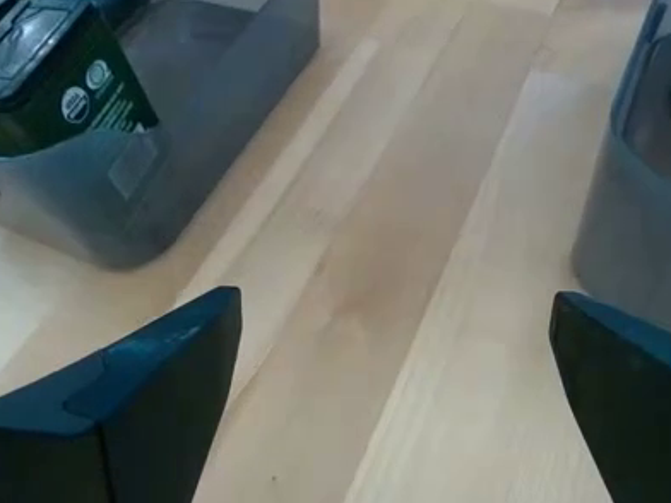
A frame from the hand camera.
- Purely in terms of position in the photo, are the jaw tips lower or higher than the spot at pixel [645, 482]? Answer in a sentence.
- In the photo, the jaw tips appear higher than the spot at pixel [645, 482].
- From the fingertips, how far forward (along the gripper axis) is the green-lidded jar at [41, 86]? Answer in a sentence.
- Along the gripper's pointing direction, the green-lidded jar at [41, 86] lies ahead of the fingertips by 3.8 inches.
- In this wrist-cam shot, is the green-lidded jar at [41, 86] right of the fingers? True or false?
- False
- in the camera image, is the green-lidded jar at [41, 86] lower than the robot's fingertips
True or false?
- False.
